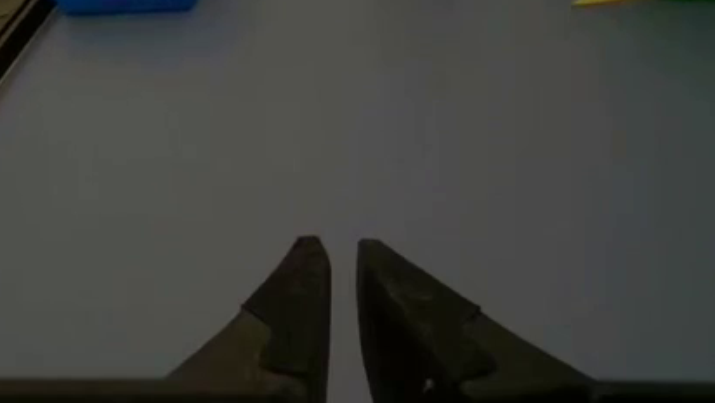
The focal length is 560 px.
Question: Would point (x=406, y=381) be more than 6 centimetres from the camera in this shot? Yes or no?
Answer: yes

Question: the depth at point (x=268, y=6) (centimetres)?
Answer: Roughly 49.1 centimetres.

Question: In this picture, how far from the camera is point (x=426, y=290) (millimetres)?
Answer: 84 millimetres from the camera.

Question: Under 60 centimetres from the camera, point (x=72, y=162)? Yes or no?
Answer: yes

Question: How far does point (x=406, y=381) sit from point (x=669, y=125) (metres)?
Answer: The distance is about 0.381 metres.

